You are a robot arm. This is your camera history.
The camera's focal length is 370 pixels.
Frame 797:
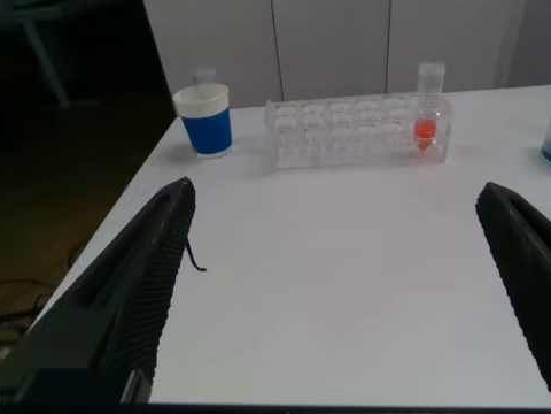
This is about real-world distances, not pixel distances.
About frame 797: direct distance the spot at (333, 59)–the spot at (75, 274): 117.0 cm
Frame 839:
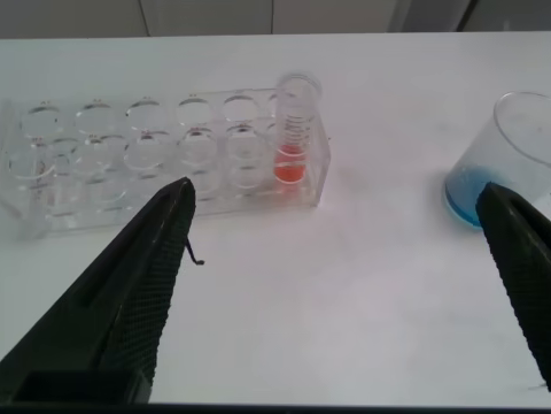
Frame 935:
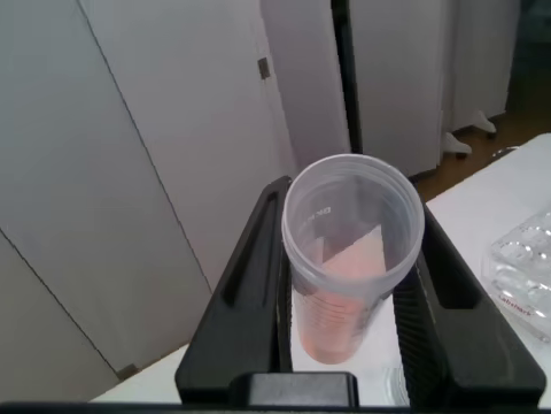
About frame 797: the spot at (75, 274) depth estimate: 39.9 cm
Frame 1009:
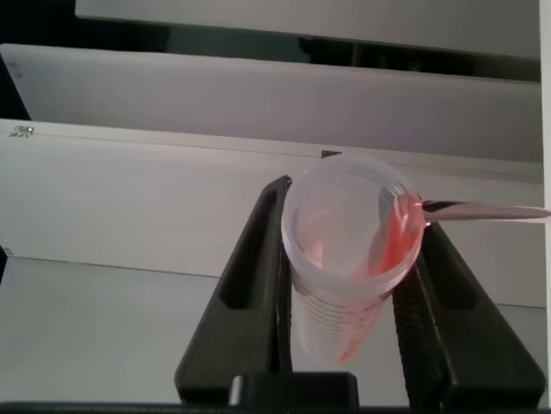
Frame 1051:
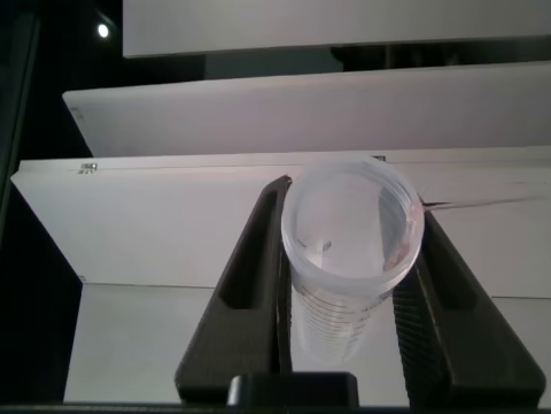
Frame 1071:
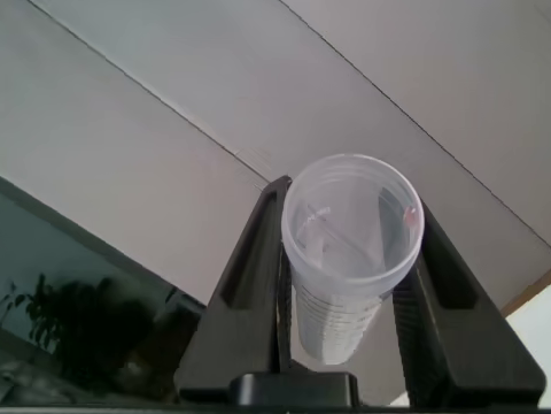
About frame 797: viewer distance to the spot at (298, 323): 31.5 cm
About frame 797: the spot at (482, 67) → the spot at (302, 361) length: 115.3 cm
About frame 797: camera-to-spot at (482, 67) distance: 109.2 cm
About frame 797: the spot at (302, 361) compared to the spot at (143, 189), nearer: the spot at (302, 361)
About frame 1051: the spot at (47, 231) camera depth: 110.4 cm
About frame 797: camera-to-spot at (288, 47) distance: 129.0 cm
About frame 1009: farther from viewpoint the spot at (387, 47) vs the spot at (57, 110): the spot at (387, 47)
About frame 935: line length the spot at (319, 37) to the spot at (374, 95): 62.1 cm
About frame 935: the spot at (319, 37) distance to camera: 97.9 cm
